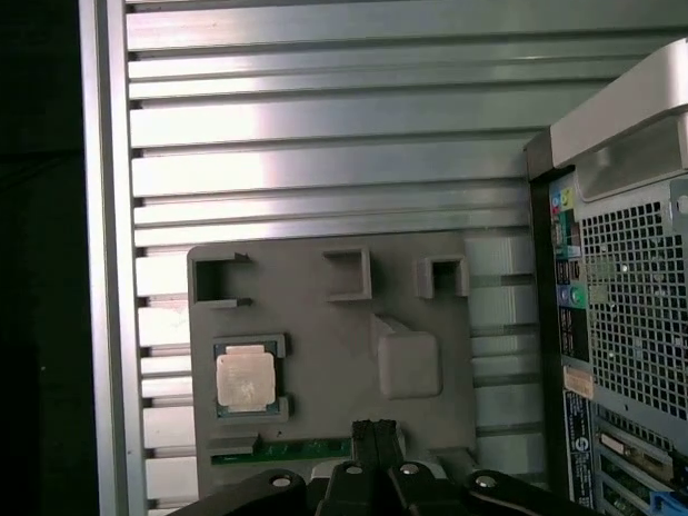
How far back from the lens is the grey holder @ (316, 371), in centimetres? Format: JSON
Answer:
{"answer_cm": 34.1}
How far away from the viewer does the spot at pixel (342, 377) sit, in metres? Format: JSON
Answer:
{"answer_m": 0.341}
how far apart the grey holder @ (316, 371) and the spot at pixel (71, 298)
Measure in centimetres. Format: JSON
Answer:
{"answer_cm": 109.6}
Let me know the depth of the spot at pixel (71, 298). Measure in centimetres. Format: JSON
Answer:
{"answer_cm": 117.5}
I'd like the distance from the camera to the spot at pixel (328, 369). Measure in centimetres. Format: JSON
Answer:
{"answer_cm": 34.1}
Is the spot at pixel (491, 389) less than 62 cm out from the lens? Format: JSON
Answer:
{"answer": true}
